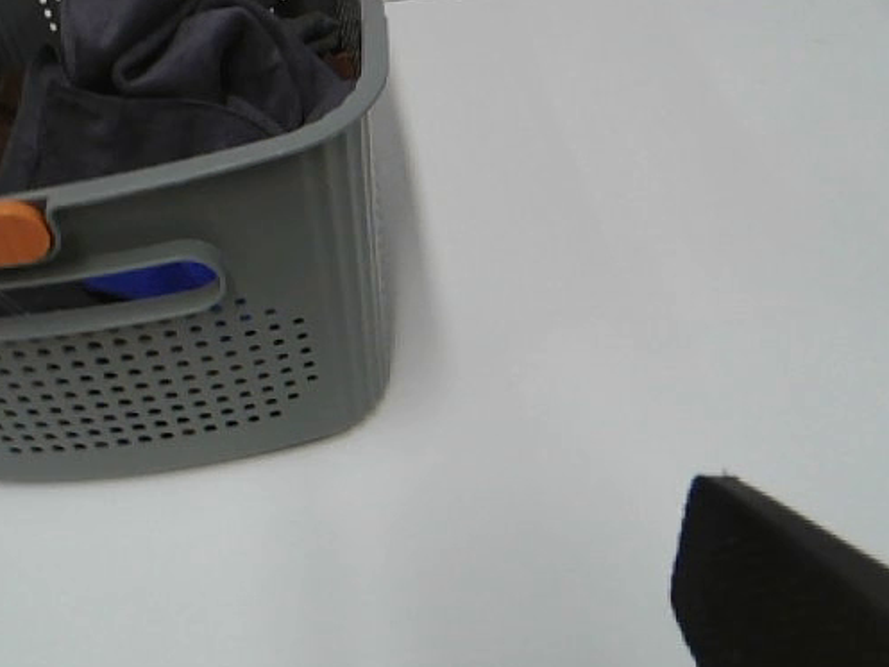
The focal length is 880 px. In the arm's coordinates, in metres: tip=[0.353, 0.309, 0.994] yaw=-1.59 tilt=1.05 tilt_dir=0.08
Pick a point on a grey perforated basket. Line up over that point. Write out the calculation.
Grey perforated basket: at (258, 362)
Going straight down, the gripper lands: below the picture
Error right in the picture ≈ -0.057 m
Error up in the picture ≈ 0.172 m
Picture right, in the arm's axes = (cos(yaw), sin(yaw)) = (cos(-1.59), sin(-1.59)) = (-0.019, -1.000)
Picture up, in the arm's axes = (-sin(yaw), cos(yaw)) = (1.000, -0.019)
Move = error right × picture right + error up × picture up = -0.057 × (-0.019, -1.000) + 0.172 × (1.000, -0.019) = (0.173, 0.054) m
Target = tip + move = (0.353, 0.309) + (0.173, 0.054) = (0.526, 0.363) m
Length of the move = √(0.173² + 0.054²) = 0.181 m
Lined up before moving (within 0.02 m)? 0.181 ≥ 0.02, so no
